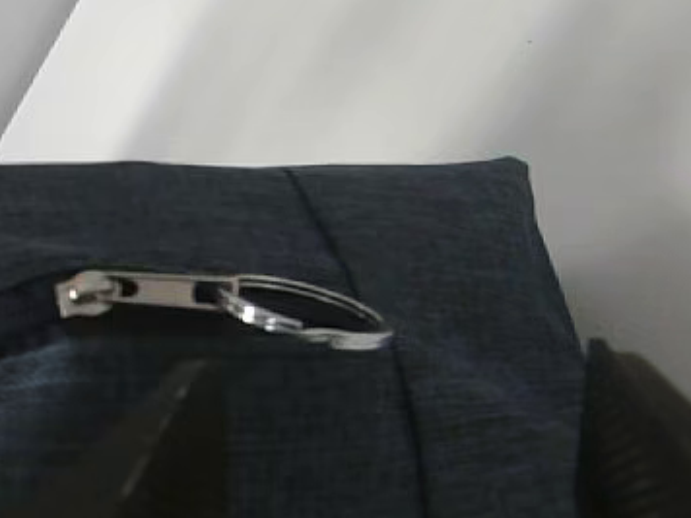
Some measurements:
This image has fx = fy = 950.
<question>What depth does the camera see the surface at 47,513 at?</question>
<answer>9 centimeters</answer>
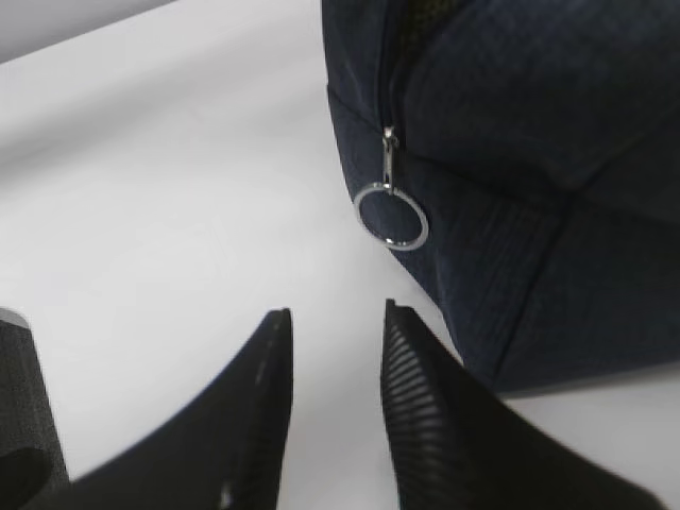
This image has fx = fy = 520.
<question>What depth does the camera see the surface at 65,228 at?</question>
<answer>35 centimeters</answer>
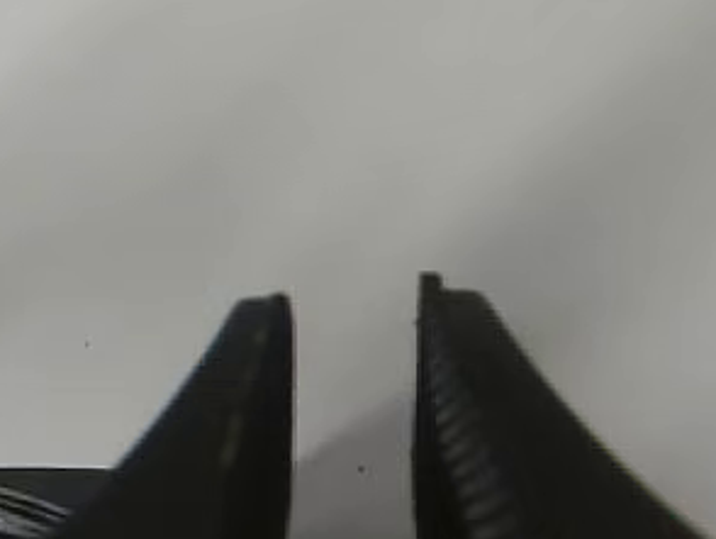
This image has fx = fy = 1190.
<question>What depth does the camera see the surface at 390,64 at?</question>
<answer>39 centimeters</answer>
